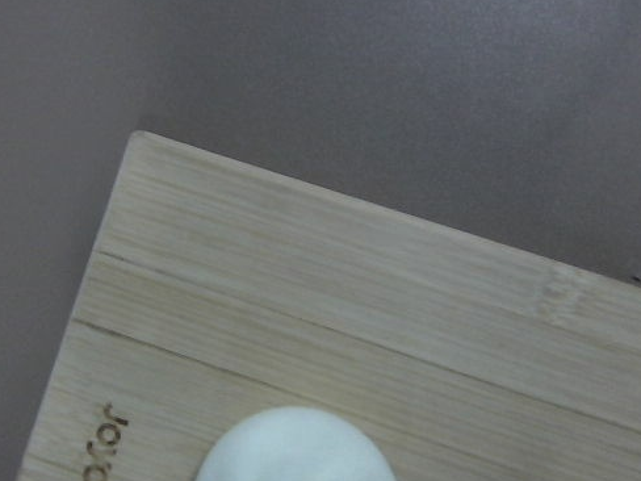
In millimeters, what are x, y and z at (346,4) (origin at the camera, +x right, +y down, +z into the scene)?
(9, -82, 212)

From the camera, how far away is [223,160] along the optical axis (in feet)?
0.635

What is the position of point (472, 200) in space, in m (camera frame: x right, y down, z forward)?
(0.051, -0.014, 0.210)

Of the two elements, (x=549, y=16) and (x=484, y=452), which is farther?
(x=549, y=16)

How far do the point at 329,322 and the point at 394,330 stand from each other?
21 millimetres

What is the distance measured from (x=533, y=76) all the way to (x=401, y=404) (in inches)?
4.68

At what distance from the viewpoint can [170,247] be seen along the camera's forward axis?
7.52 inches

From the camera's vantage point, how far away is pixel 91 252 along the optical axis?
7.54 inches

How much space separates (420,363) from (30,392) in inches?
5.22

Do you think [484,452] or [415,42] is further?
[415,42]

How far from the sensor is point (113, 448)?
0.188 metres

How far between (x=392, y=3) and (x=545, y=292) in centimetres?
11.0

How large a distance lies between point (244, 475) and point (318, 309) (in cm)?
5.5

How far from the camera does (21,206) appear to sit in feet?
0.678

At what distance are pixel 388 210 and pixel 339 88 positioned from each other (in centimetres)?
4.9

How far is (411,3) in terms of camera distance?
0.212 metres

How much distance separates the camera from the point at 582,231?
0.690 ft

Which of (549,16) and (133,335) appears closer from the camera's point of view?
(133,335)

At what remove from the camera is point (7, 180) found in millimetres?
207

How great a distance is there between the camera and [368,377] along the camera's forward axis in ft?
0.625

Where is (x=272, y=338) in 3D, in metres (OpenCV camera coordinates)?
(-0.015, 0.031, 0.190)
